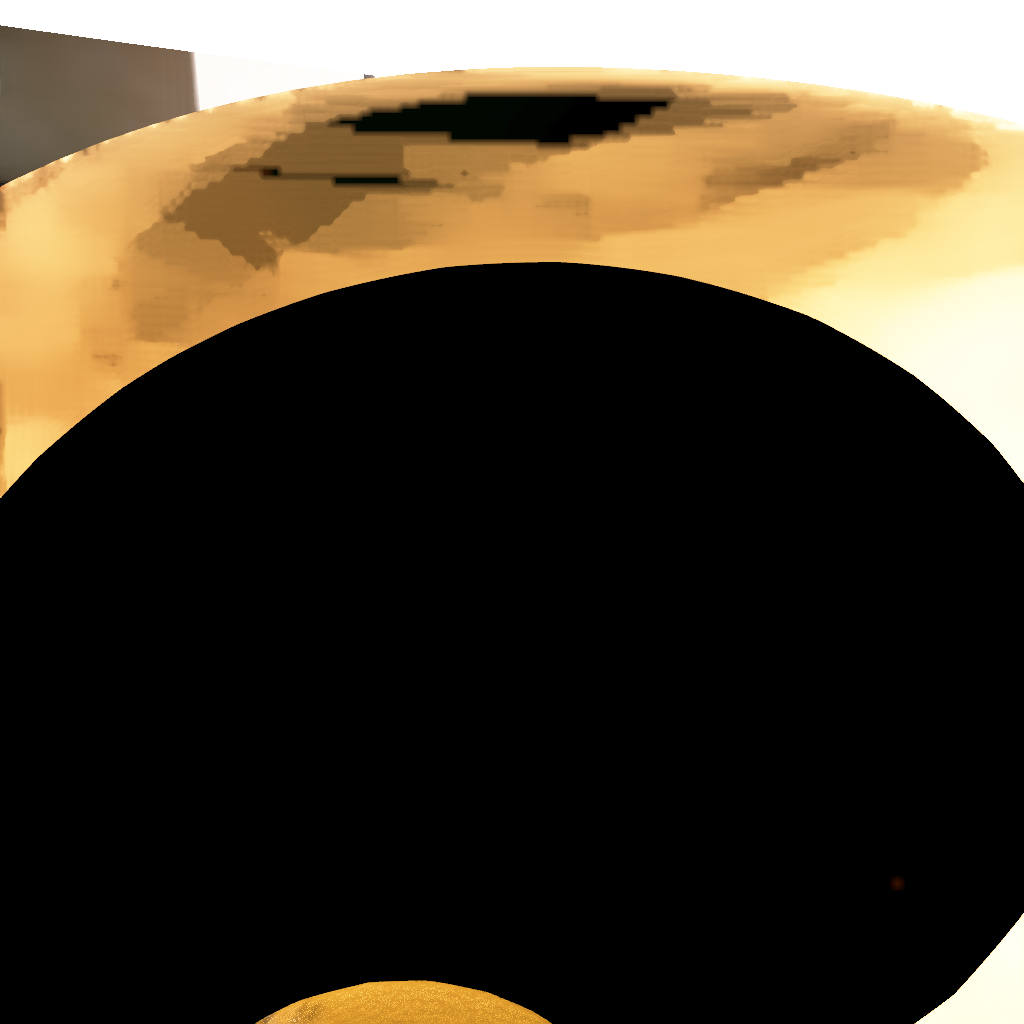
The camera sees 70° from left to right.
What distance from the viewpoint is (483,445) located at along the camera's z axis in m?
0.096

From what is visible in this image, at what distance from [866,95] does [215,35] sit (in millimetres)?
168

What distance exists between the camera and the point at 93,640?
62 millimetres

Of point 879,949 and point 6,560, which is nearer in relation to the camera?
point 879,949

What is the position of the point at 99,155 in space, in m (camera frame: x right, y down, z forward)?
(-0.019, -0.016, 0.033)

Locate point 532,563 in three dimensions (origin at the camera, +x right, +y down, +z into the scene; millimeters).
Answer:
(2, 6, 84)

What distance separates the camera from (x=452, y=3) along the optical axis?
15.6cm

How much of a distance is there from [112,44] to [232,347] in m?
0.293

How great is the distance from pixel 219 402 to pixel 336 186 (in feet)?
0.229

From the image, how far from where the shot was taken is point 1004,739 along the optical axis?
45mm

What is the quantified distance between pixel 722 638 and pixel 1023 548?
0.026 metres

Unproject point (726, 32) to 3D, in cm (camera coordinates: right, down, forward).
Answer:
(4.5, -10.1, 15.3)

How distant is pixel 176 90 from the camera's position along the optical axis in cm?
30.1

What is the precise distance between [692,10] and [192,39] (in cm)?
11.1

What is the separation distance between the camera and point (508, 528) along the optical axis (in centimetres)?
8.8

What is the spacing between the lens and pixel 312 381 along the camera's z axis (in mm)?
94

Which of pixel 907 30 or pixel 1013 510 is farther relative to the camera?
pixel 907 30

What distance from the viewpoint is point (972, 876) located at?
1.38 inches

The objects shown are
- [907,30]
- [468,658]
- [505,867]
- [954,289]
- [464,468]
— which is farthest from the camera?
[907,30]

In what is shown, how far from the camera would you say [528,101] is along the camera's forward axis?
28 millimetres

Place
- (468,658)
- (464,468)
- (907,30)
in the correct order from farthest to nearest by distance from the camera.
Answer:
(907,30) → (464,468) → (468,658)

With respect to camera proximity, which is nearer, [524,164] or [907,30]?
[524,164]

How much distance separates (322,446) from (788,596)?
0.184ft
